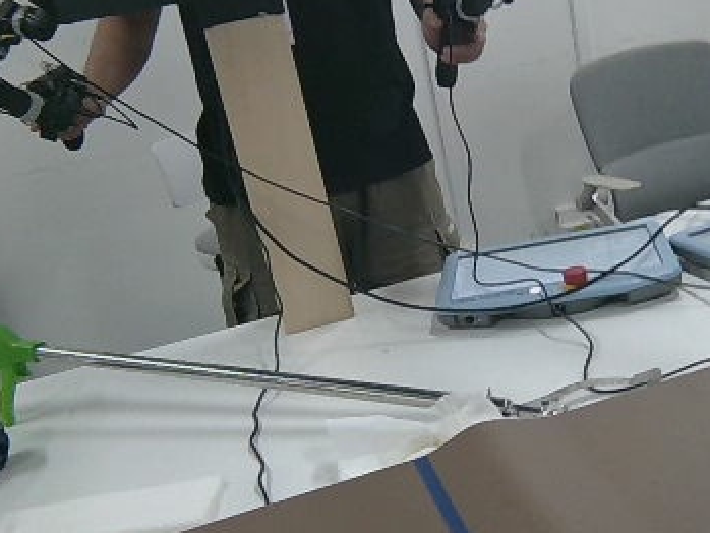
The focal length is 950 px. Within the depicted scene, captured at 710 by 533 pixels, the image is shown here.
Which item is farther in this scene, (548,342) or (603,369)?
(548,342)

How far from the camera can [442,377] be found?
1.01 m

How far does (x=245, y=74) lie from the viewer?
1.16 metres

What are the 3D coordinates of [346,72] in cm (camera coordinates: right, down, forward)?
(-1.2, -31.0, 153.5)

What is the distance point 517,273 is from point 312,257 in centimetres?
26.1

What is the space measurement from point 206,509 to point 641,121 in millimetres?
1751

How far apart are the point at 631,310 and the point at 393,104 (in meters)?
0.65

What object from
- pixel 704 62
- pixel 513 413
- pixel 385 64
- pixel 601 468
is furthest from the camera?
pixel 704 62

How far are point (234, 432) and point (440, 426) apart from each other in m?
0.25

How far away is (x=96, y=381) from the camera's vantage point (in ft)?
4.04

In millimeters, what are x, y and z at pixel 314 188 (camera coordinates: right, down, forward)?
(-50, -98, 1203)

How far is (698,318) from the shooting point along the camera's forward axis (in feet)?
3.28

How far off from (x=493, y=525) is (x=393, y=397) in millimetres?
373

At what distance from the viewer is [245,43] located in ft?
3.78

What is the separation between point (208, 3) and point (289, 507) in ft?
2.28

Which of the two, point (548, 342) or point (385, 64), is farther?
point (385, 64)

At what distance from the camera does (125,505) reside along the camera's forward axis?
89.5cm

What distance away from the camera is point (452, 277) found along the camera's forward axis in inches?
47.91

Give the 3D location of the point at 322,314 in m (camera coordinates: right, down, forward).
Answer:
(-0.041, 0.062, 1.239)

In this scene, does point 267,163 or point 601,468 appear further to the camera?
point 267,163

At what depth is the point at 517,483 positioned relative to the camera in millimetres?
585

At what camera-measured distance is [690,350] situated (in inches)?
36.73

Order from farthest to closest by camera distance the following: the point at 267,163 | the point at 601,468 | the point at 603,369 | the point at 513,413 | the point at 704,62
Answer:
the point at 704,62 → the point at 267,163 → the point at 603,369 → the point at 513,413 → the point at 601,468
